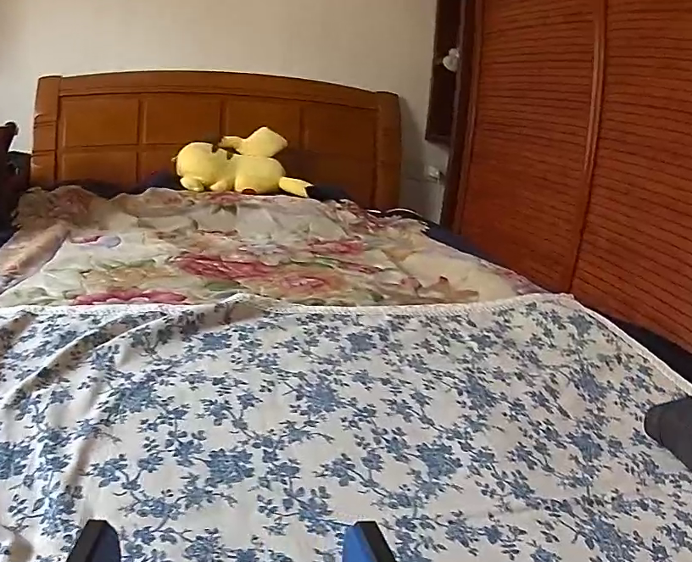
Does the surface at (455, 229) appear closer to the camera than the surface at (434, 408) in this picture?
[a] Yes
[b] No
b
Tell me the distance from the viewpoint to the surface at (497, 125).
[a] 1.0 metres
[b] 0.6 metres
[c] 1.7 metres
c
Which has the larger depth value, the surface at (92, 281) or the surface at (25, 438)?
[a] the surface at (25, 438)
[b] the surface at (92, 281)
b
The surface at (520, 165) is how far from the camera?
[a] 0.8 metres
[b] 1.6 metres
b
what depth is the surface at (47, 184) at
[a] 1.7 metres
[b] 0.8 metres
a
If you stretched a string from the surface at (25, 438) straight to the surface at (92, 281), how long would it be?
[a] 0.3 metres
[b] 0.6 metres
b
